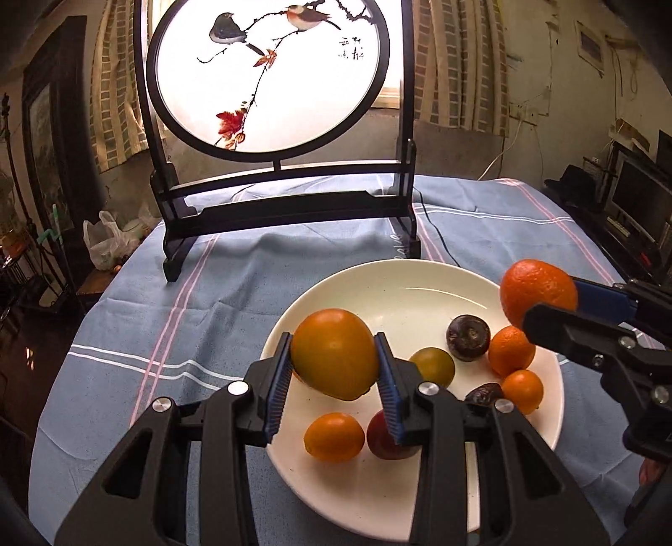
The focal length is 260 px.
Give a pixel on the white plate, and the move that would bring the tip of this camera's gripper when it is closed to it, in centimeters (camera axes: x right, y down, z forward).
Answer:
(380, 290), offset (4.9, -2.0, 12.8)

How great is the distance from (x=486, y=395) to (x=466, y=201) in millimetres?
421

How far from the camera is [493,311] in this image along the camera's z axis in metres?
0.224

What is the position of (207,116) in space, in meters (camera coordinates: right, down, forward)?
(-0.152, -0.194, 0.244)

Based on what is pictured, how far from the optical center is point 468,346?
0.192 metres

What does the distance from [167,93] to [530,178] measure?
1.361 meters

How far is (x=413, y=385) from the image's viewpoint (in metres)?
0.081

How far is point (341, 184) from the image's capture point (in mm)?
495

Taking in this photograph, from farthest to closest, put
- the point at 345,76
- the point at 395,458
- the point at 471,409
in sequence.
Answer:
the point at 345,76 > the point at 395,458 > the point at 471,409

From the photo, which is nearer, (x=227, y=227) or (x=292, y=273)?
(x=292, y=273)

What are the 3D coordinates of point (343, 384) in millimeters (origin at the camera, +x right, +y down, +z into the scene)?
(4, 41, 93)

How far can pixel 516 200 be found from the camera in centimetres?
46.4

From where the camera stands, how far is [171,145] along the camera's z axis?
0.877 meters

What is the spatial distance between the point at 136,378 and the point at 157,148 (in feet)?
0.947

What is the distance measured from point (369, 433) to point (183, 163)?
1.210 meters

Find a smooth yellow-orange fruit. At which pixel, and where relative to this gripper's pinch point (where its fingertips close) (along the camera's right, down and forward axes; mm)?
(335, 354), offset (1, -6, -37)

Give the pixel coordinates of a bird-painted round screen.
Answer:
[269,72]

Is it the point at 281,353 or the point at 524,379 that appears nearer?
the point at 281,353

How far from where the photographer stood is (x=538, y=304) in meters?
0.078

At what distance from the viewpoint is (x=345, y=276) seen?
255 millimetres
